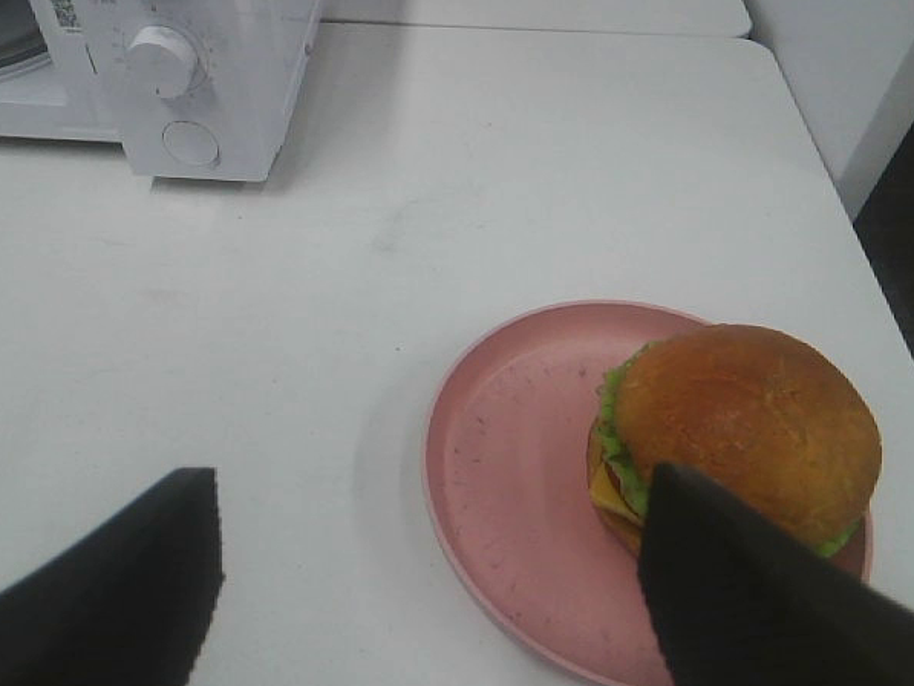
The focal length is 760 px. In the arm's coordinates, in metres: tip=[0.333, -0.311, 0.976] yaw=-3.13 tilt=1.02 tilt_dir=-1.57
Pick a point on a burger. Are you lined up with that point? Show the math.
Burger: pixel (735, 431)
Going straight down, the gripper lands: below the image
Offset right in the image ≈ 0.125 m
Offset up in the image ≈ 0.099 m
Image right, in the arm's axes = (cos(yaw), sin(yaw)) = (cos(-3.13), sin(-3.13)) = (-1.000, -0.012)
Image up, in the arm's axes = (-sin(yaw), cos(yaw)) = (0.012, -1.000)
Move = offset right × image right + offset up × image up = 0.125 × (-1.000, -0.012) + 0.099 × (0.012, -1.000) = (-0.124, -0.101) m
New position = tip + move = (0.333, -0.311) + (-0.124, -0.101) = (0.209, -0.412) m
Length of the move = √((-0.124)² + (-0.101)²) = 0.160 m
Lined up (within 0.02 m)? 0.160 ≥ 0.02, so no
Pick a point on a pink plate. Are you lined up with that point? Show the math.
Pink plate: pixel (515, 461)
Going straight down, the gripper lands: below the image
Offset right in the image ≈ 0.056 m
Offset up in the image ≈ 0.135 m
Image right, in the arm's axes = (cos(yaw), sin(yaw)) = (cos(-3.13), sin(-3.13)) = (-1.000, -0.012)
Image up, in the arm's axes = (-sin(yaw), cos(yaw)) = (0.012, -1.000)
Move = offset right × image right + offset up × image up = 0.056 × (-1.000, -0.012) + 0.135 × (0.012, -1.000) = (-0.054, -0.136) m
New position = tip + move = (0.333, -0.311) + (-0.054, -0.136) = (0.279, -0.447) m
Length of the move = √((-0.054)² + (-0.136)²) = 0.146 m
Lined up (within 0.02 m)? 0.146 ≥ 0.02, so no
